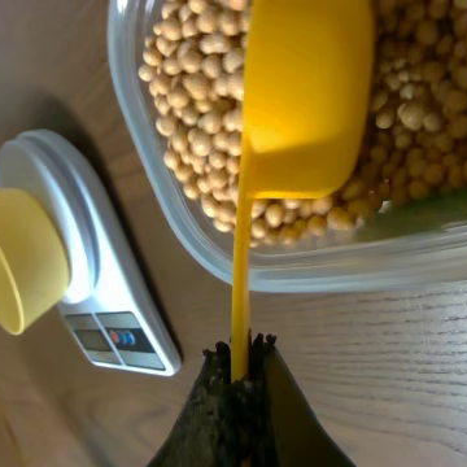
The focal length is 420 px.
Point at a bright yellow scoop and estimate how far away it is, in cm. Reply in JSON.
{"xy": [309, 59], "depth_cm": 10.4}
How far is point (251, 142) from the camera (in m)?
0.108
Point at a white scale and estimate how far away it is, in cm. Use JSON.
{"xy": [108, 309], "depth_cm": 34.3}
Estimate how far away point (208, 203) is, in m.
0.153
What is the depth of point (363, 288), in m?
0.118
